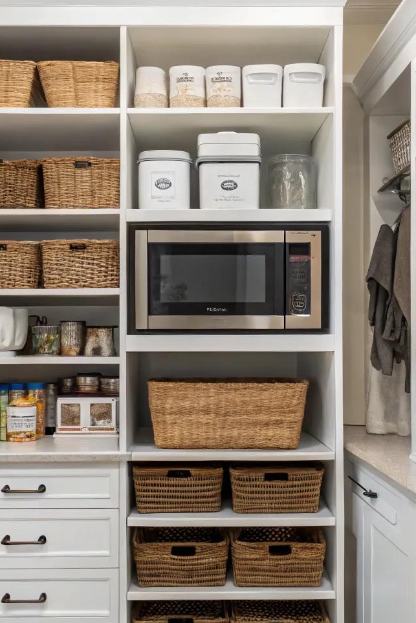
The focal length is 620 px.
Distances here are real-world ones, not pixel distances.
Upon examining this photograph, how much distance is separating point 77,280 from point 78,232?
478 millimetres

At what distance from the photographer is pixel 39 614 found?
2079mm

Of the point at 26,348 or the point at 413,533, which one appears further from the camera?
the point at 26,348

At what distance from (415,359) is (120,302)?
100cm

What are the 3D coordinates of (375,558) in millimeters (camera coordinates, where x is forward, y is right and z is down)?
(1999, 541, 798)

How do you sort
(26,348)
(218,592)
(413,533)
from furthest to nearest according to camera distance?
(26,348)
(218,592)
(413,533)

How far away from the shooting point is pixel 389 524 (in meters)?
1.86

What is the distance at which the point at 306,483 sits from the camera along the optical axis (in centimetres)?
212

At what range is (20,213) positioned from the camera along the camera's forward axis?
217cm

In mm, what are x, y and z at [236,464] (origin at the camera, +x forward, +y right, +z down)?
(2311, 106, 571)

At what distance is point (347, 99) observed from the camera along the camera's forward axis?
269 centimetres

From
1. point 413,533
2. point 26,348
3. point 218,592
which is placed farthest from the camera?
point 26,348

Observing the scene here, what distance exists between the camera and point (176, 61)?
2467 millimetres

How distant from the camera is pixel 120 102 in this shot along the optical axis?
220 cm

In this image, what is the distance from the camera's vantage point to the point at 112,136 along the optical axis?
2.47 metres

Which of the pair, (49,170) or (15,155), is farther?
(15,155)

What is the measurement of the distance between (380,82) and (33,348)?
1.68 m

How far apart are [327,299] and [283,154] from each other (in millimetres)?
648

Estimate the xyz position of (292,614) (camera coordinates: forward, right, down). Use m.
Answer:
(2.17, 0.30, 1.07)

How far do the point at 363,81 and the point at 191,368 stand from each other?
1361 mm

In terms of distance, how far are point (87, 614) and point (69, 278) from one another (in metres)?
1.15

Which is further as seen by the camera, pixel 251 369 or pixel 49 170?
pixel 251 369

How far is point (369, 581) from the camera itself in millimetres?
2065
